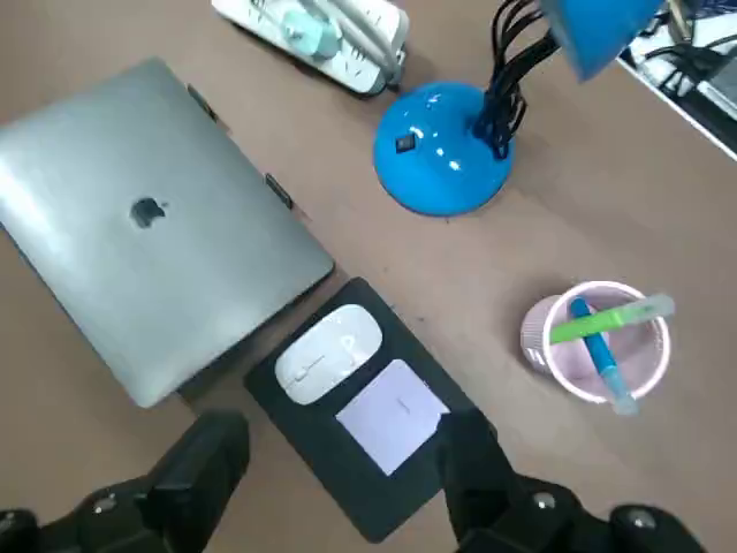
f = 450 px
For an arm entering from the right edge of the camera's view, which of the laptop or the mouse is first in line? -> The mouse.
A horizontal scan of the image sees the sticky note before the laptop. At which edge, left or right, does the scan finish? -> Left.
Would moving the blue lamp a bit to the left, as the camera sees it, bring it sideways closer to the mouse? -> Yes.
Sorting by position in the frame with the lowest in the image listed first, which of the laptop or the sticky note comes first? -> The sticky note.
